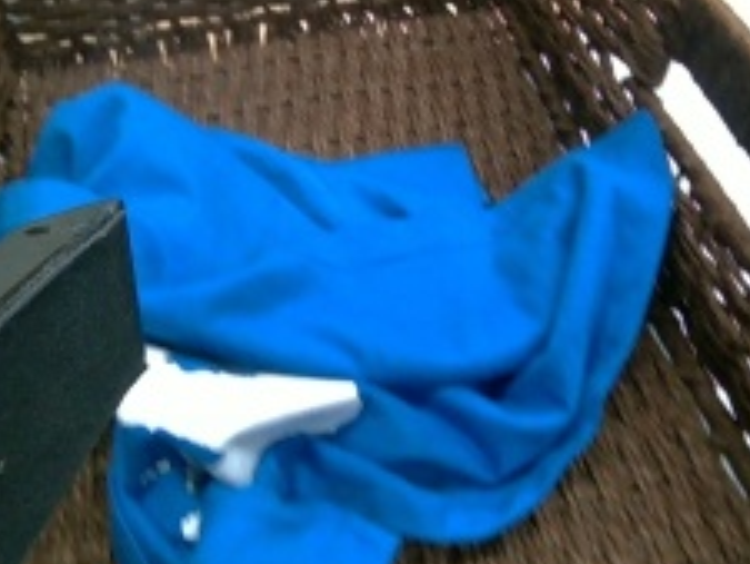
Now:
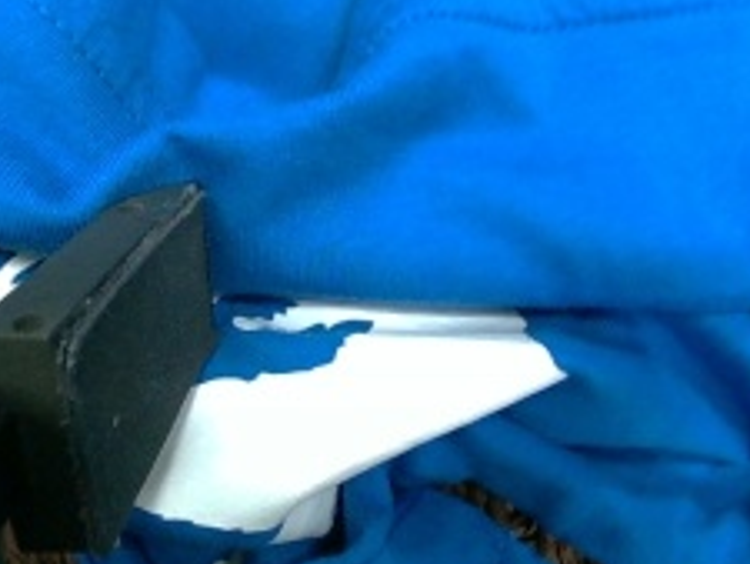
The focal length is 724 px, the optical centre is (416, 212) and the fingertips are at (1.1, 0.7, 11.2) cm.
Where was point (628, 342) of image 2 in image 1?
[404, 396]
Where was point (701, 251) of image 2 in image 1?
[434, 344]
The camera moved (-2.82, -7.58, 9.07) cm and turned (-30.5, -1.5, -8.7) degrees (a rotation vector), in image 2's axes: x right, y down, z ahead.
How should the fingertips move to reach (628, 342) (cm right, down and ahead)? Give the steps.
Same point in image 1: (404, 396)
Lens distortion: small
Without the rotation = (404, 396) rotated by (30.5, 1.5, 8.7) degrees = (425, 0)
Parallax in y = 0 − 342 = -342 px
Pixels from centre = 0 − 212 = -212 px
Depth = (focal length × move down − pixels from centre × move ahead) / parallax = (724 × (-7.58) − (-212) × 9.07) / (-342) = (-5487.92 − (-1922.84)) / (-342) = -3565.08 / (-342) = 10.4 cm
Right of the camera = (x − centre x) × depth / focal length = (628 − 416) × 10.4 / 724 = 3.0 cm
Down from the camera = (y − centre y) × depth / focal length = (342 − 212) × 10.4 / 724 = 1.9 cm
From the fingertips = (right, down, depth) − fingertips = (3.0, 1.9, 10.4) − (1.1, 0.7, 11.2) = (1.9, 1.2, -0.8) cm
If I closed now, would that point be between the fingertips? yes
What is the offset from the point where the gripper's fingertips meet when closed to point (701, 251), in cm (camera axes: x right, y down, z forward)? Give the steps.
Same point in image 1: (434, 344)
Lens distortion: small
Without the rotation = (434, 344) rotated by (30.5, 1.5, 8.7) degrees = (464, -49)
Parallax in y = -49 − 251 = -300 px
Pixels from centre = -49 − 212 = -261 px
Depth = (focal length × move down − pixels from centre × move ahead) / parallax = (724 × (-7.58) − (-261) × 9.07) / (-300) = (-5487.92 − (-2367.27)) / (-300) = -3120.65 / (-300) = 10.4 cm
Right of the camera = (x − centre x) × depth / focal length = (701 − 416) × 10.4 / 724 = 4.1 cm
Down from the camera = (y − centre y) × depth / focal length = (251 − 212) × 10.4 / 724 = 0.6 cm
From the fingertips = (right, down, depth) − fingertips = (4.1, 0.6, 10.4) − (1.1, 0.7, 11.2) = (3.0, -0.1, -0.8) cm
If I closed now, would that point be between the fingertips? maybe
